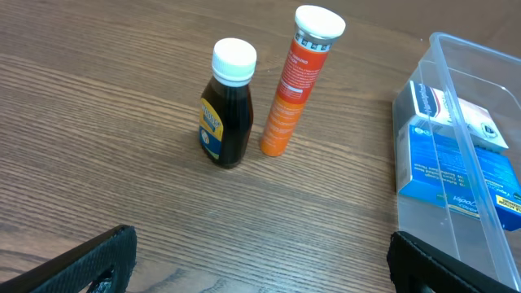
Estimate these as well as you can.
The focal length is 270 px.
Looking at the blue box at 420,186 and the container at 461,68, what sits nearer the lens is the blue box.
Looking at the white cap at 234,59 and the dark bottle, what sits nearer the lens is the white cap.
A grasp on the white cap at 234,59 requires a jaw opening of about 1.1 inches.
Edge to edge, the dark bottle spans 1.6 inches.
